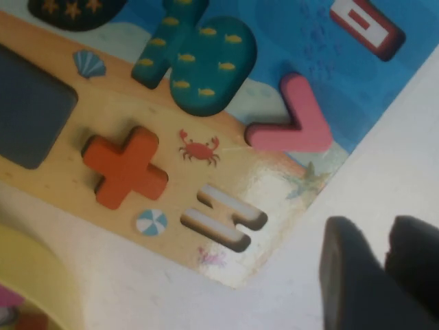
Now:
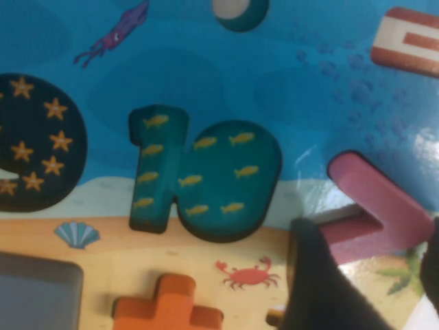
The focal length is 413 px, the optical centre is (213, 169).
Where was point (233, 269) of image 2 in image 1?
[190, 141]
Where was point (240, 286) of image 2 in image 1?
[189, 157]
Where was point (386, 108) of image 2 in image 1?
[327, 52]
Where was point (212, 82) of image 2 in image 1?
out of view
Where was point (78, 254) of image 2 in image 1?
[81, 82]
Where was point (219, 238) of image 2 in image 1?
[190, 110]
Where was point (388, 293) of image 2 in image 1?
[287, 198]
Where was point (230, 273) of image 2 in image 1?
[186, 143]
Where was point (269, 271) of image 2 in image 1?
[214, 151]
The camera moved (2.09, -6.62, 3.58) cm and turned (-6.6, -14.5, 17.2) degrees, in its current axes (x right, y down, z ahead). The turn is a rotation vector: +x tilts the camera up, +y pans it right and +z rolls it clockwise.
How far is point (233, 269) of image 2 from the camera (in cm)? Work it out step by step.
Same point in image 1: (190, 141)
Lens distortion: small
Corrected for the turn = (190, 141) rotated by (6.6, 14.5, -17.2) degrees = (280, 85)
Shift in y = 85 − 269 = -184 px
Pixels from centre = 85 − 169 = -84 px
Depth = (focal length × move down − pixels from centre × move ahead) ÷ shift = (413 × (-6.62) − (-84) × 3.58) ÷ (-184) = (-2734.06 − (-300.72)) ÷ (-184) = -2433.34 ÷ (-184) = 13.2 cm
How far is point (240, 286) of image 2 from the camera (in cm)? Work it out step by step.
Same point in image 1: (189, 157)
Lens distortion: small
Corrected for the turn = (189, 157) rotated by (6.6, 14.5, -17.2) degrees = (283, 101)
Shift in y = 101 − 286 = -185 px
Pixels from centre = 101 − 169 = -68 px
Depth = (focal length × move down − pixels from centre × move ahead) ÷ shift = (413 × (-6.62) − (-68) × 3.58) ÷ (-185) = (-2734.06 − (-243.44)) ÷ (-185) = -2490.62 ÷ (-185) = 13.5 cm
